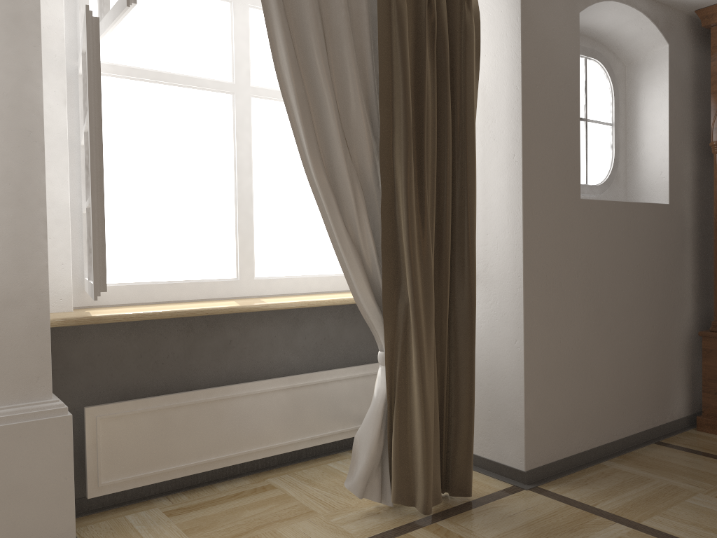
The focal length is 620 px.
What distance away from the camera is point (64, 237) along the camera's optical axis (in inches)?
94.9

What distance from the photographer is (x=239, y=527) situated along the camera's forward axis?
91.0 inches

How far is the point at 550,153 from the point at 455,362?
102 centimetres

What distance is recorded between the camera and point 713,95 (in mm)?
3369

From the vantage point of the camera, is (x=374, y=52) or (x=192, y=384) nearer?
(x=374, y=52)

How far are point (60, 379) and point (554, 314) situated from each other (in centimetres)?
208

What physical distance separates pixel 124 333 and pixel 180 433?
0.47 meters

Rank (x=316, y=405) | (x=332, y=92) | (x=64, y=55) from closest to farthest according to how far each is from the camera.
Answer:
(x=332, y=92) < (x=64, y=55) < (x=316, y=405)

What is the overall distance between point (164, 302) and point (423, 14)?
1.63m

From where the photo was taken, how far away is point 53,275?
2389 millimetres

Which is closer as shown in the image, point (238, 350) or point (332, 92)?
point (332, 92)

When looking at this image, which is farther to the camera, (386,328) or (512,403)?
(512,403)

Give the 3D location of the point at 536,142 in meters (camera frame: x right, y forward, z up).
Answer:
(0.77, 2.69, 0.55)

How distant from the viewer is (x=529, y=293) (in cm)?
267

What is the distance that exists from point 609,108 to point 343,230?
199 centimetres

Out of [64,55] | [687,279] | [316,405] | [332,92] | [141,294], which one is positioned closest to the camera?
[332,92]

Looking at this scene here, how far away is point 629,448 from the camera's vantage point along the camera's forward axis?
3122 mm

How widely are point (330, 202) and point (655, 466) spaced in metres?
1.98

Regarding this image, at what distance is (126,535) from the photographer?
7.41 feet

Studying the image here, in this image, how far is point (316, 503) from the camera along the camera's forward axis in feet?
8.26

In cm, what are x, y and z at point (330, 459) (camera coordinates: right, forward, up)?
(-14, 304, -93)

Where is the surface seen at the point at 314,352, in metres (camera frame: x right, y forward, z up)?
(-0.22, 3.10, -0.42)

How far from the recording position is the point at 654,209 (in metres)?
3.26
